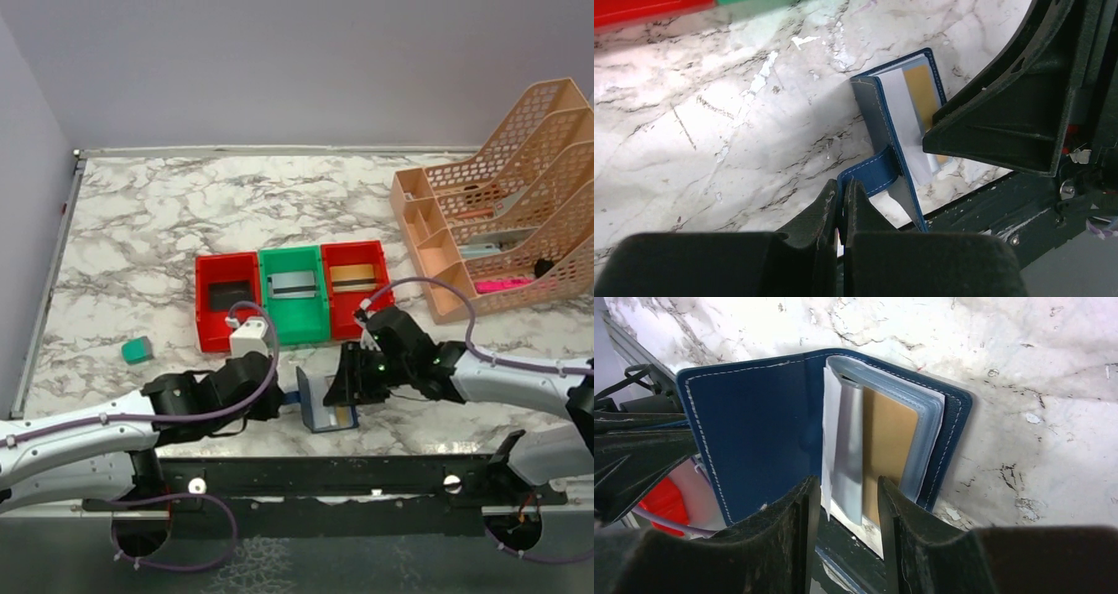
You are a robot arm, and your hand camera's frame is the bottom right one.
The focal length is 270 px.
How wide should I open the fingers to get around the silver card seen at (x=848, y=452)?
Answer:
It measures about 1.6 centimetres.
The silver card seen at (x=848, y=452) to the card holder seen at (x=755, y=439), how far?
Answer:
roughly 5.2 centimetres
